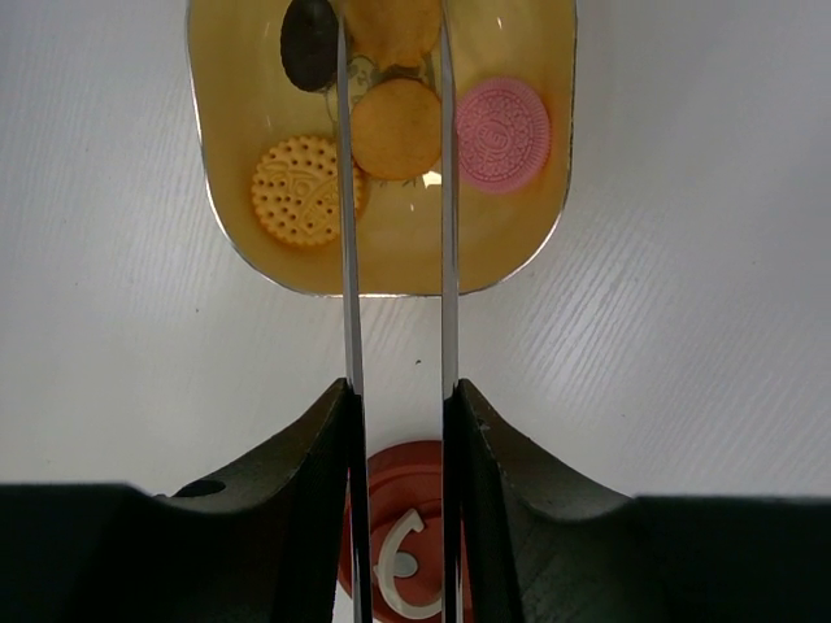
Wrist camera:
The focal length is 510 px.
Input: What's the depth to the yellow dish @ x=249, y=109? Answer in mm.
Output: It's 211 mm away.
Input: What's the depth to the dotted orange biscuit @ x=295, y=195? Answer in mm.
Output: It's 217 mm away.
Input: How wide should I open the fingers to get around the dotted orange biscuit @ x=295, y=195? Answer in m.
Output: Approximately 0.036 m.
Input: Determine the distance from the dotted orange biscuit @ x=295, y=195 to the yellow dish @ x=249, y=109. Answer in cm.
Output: I'd say 4.0 cm.
